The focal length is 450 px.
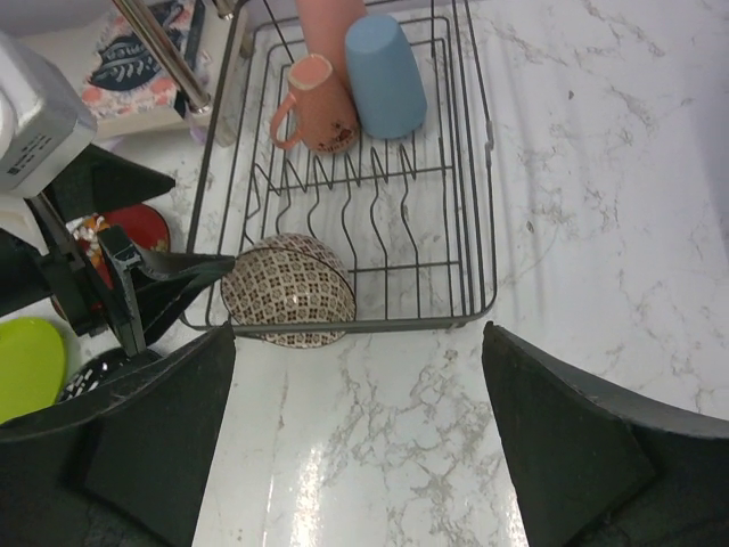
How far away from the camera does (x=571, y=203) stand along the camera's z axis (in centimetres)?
44.2

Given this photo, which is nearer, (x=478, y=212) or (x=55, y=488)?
(x=55, y=488)

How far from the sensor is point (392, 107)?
1.488 ft

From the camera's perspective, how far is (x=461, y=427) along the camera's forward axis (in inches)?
15.04

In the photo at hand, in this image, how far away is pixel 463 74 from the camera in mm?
536

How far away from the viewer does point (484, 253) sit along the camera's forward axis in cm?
44.1

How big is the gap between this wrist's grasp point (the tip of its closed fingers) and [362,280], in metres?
0.309

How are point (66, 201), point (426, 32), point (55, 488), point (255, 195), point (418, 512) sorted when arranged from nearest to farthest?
1. point (55, 488)
2. point (66, 201)
3. point (418, 512)
4. point (255, 195)
5. point (426, 32)

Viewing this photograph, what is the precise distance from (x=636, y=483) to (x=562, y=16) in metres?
0.623

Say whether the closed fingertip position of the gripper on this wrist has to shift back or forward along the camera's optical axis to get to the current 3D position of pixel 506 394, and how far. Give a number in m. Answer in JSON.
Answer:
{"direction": "back", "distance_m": 0.025}

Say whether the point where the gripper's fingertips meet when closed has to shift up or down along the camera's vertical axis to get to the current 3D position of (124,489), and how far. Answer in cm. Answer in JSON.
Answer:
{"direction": "down", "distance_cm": 1.9}

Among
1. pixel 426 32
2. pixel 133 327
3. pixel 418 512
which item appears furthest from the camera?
pixel 426 32

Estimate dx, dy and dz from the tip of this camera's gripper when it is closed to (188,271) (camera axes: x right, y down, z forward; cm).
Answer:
(-9.8, -2.2, 10.7)

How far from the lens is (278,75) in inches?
23.81

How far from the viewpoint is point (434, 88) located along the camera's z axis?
0.539 m

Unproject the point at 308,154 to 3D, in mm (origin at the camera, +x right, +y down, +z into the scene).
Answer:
(-65, -144, 535)

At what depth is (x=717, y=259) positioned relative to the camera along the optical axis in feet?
1.285

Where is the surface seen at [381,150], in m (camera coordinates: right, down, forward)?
(0.022, -0.143, 0.517)

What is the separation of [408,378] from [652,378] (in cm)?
20.3

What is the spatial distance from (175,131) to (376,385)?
0.444 m

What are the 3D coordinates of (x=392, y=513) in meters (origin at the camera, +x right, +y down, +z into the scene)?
(0.025, 0.199, 0.368)

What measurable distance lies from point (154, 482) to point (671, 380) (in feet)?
1.326

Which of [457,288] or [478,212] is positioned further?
[478,212]

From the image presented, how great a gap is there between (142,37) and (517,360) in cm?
47.6

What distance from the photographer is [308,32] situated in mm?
458

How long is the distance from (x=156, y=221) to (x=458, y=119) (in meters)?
0.374

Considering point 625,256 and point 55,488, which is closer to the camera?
point 55,488
